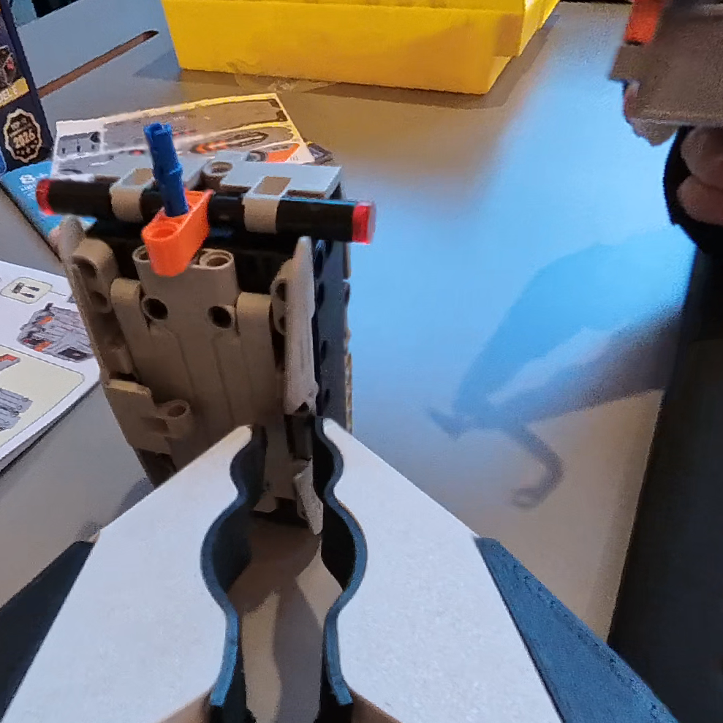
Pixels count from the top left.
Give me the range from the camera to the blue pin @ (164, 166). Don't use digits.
One hundred sixteen millimetres
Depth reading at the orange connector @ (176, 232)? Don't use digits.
One hundred nineteen millimetres
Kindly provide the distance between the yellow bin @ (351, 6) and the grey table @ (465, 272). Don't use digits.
Two hundred sixty-four millimetres
